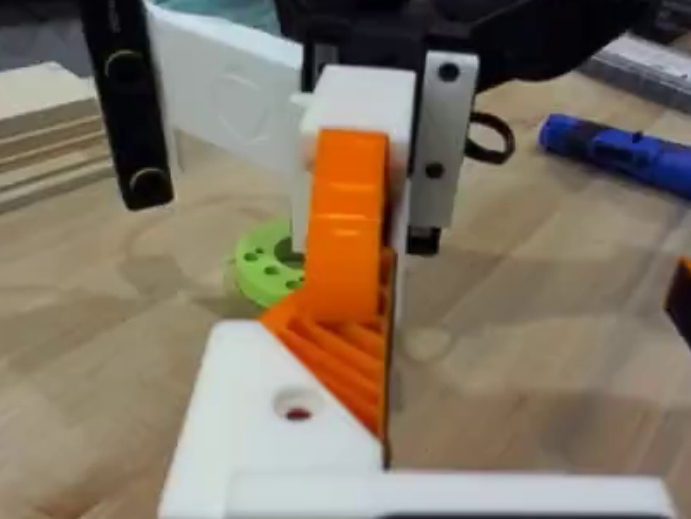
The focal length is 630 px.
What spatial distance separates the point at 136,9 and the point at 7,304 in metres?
0.199

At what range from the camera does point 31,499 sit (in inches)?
11.52

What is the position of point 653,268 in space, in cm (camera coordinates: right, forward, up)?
(24.6, 48.8, -0.7)

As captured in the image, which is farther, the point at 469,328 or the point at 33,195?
the point at 33,195

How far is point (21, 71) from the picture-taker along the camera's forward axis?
1.710 ft

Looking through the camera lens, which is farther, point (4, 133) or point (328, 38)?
point (4, 133)

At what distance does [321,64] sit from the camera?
9.42 inches

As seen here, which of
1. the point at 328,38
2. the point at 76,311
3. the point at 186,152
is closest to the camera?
the point at 328,38

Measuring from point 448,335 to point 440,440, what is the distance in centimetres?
8.3

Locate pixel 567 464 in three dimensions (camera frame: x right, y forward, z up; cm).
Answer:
(12.0, 33.4, -11.1)

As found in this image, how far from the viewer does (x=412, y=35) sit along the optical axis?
8.79 inches

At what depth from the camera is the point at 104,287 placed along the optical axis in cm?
40.7

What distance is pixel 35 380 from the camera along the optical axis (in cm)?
34.5

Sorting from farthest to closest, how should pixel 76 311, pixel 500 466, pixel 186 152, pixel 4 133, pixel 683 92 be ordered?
pixel 683 92
pixel 186 152
pixel 4 133
pixel 76 311
pixel 500 466

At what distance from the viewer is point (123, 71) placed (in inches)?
12.27

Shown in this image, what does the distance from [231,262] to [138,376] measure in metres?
0.111

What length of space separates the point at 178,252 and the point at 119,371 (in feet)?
0.360

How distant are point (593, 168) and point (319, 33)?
456mm

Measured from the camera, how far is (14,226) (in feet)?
1.464

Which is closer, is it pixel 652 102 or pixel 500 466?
pixel 500 466

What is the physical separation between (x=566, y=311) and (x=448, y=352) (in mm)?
103

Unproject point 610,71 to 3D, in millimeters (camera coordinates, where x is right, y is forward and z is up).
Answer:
(343, 790, 242)

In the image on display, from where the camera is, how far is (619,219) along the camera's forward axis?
54.0 centimetres
